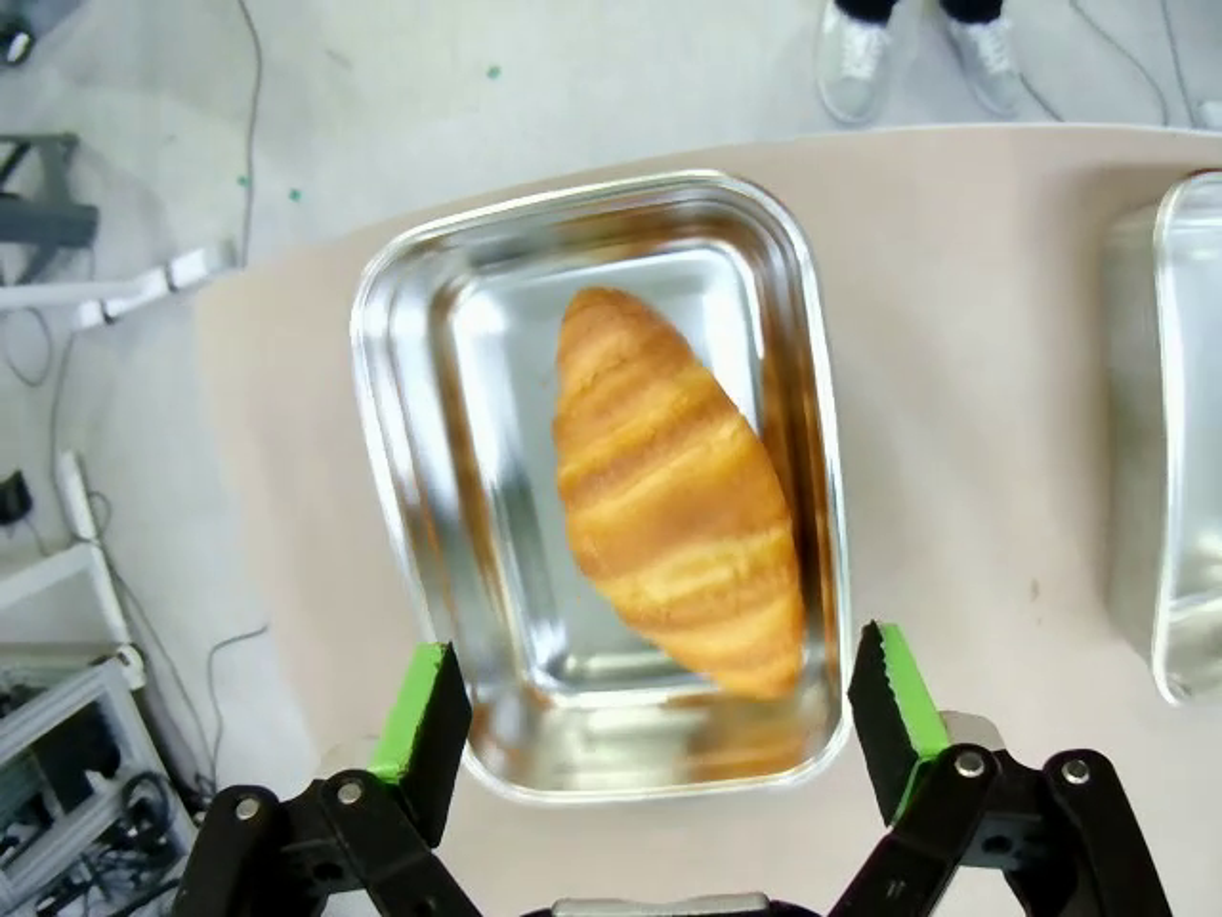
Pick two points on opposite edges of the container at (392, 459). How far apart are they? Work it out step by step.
Physical span ≈ 13.0 cm
Endpoints: (385, 520), (840, 464)
Span in the image = √((840 - 385)² + (520 - 464)²) = 458 px
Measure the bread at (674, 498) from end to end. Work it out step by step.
Physical span ≈ 11.5 cm
Endpoints: (651, 307), (696, 671)
Span in the image = √((696 - 651)² + (671 - 307)²) = 367 px
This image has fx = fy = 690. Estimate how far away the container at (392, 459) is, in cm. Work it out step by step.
Depth = focal length × physical span / span in the image = 690 × 13.0 / 458 = 19.6 cm
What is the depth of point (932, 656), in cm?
24.2
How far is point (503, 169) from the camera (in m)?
1.09
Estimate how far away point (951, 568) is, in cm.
23.3
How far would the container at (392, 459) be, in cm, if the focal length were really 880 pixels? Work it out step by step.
Depth = focal length × physical span / span in the image = 880 × 13.0 / 458 = 25.0 cm
